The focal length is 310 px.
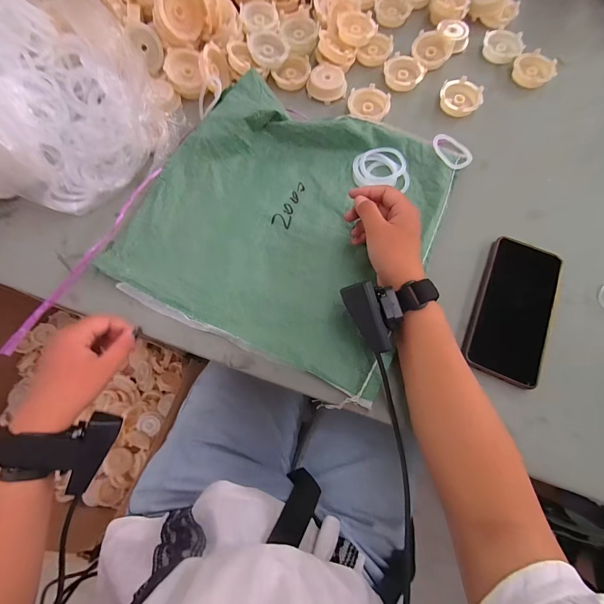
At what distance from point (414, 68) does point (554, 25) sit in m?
0.253

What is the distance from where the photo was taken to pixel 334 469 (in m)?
0.411

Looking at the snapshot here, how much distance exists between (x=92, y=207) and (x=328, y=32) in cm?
41.8

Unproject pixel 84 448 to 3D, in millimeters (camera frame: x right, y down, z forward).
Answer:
(-206, 138, 290)

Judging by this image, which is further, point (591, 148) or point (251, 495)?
point (591, 148)

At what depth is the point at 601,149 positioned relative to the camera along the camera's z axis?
0.420 metres

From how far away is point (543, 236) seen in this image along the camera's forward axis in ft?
1.240

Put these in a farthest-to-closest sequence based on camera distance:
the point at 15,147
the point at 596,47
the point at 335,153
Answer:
the point at 596,47
the point at 335,153
the point at 15,147

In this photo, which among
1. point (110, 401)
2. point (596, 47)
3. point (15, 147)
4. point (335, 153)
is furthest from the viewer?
point (110, 401)

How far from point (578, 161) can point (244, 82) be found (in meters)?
0.464

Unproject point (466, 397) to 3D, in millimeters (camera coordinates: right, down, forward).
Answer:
(143, 83, 267)

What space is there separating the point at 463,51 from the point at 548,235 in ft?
1.054

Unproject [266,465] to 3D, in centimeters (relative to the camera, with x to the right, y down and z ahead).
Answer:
(-4.6, 21.5, 40.4)

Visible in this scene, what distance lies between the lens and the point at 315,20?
0.464 m

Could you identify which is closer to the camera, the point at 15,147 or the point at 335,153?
the point at 15,147

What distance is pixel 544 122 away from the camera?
1.476 feet

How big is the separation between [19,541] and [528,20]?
0.904 metres

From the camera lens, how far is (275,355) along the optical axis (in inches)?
12.93

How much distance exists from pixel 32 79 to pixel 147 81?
0.414ft

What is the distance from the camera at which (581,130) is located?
1.430 ft

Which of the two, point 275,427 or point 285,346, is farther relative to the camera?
point 275,427

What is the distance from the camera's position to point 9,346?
35.5cm

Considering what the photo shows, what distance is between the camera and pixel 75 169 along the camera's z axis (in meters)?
0.384
